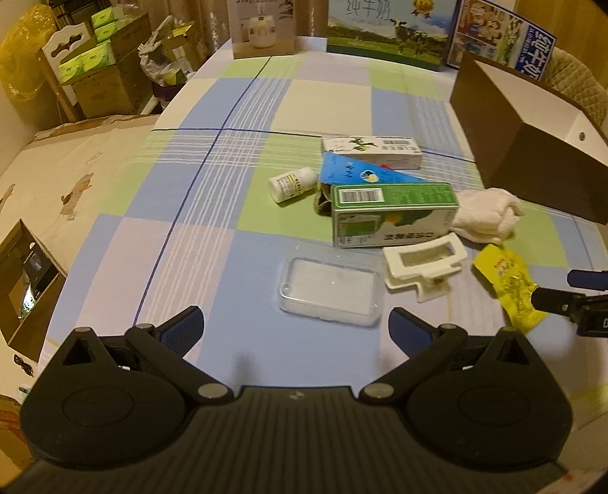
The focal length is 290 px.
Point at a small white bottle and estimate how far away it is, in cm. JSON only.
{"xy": [292, 183], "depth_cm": 29.1}
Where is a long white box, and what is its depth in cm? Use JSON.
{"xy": [372, 150], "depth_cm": 32.2}
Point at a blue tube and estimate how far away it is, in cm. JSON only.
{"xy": [361, 173], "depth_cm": 28.2}
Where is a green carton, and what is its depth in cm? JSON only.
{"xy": [391, 212], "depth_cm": 23.0}
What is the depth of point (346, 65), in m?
0.508
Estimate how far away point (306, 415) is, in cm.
5.3
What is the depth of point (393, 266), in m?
0.234
